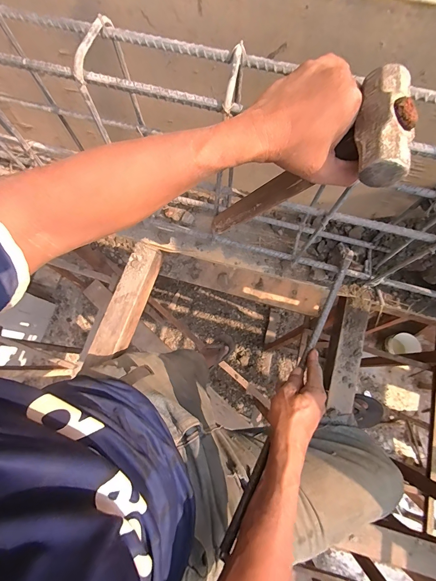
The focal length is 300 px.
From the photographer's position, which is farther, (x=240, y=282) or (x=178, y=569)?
(x=240, y=282)

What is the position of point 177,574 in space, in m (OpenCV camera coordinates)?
(-0.052, 0.362, 0.387)

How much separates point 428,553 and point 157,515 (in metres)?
0.498

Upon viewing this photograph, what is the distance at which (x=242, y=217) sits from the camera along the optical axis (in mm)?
433

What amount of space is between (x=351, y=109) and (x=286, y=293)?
148.7 centimetres

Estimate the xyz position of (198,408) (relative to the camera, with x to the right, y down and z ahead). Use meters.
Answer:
(-0.036, 0.220, 0.561)

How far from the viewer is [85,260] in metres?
1.854

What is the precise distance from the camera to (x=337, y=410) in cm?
57.7

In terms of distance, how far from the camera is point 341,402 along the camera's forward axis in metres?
0.582

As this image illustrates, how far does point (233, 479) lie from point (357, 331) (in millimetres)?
366

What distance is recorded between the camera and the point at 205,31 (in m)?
0.374

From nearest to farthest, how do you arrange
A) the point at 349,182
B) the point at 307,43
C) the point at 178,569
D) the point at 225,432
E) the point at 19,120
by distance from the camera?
the point at 349,182, the point at 307,43, the point at 178,569, the point at 225,432, the point at 19,120

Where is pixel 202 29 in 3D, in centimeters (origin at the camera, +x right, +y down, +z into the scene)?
(-1.9, -33.2, 37.3)

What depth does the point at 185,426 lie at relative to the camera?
0.467 metres

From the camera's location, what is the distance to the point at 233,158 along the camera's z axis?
0.278 m

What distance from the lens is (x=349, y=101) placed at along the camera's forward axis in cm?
25.0

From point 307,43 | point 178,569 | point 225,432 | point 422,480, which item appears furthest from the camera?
point 422,480

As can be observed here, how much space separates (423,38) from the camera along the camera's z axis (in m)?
0.318

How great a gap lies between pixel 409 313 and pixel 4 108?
3.052 feet

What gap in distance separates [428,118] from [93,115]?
1.424ft

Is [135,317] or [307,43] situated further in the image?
[135,317]

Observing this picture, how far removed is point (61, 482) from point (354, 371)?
0.524 m

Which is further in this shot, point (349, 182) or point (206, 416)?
point (206, 416)
